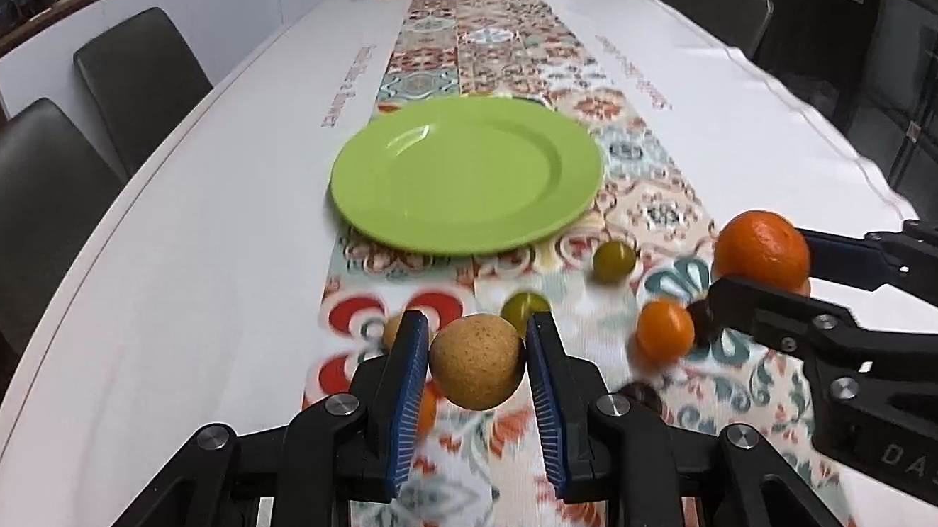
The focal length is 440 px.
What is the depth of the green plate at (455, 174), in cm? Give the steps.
Physical size ≈ 21.1 cm
Edge pixels: (331, 176), (600, 176)
Size in the image = 600 - 331 = 269 px
Depth = focal length × physical size / size in the image = 440 × 21.1 / 269 = 34.5 cm
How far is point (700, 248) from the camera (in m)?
0.285
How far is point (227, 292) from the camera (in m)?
0.270
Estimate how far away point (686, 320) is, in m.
0.210
